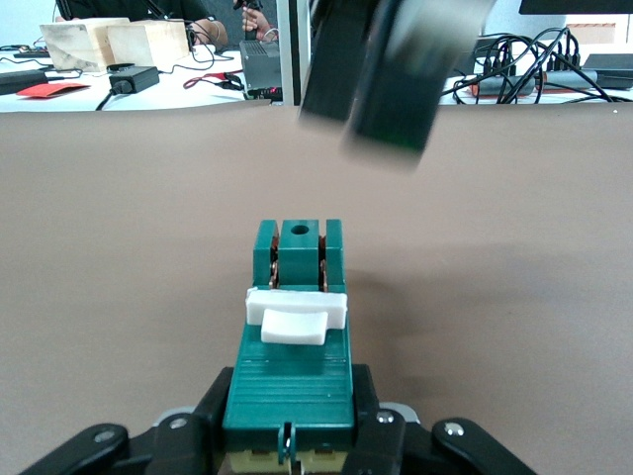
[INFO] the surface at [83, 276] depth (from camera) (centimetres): 23
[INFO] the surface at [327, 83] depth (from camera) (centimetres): 18
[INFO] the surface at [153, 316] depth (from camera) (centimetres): 20
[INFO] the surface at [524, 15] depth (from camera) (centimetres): 73
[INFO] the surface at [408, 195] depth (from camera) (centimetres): 32
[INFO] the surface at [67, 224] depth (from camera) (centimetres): 29
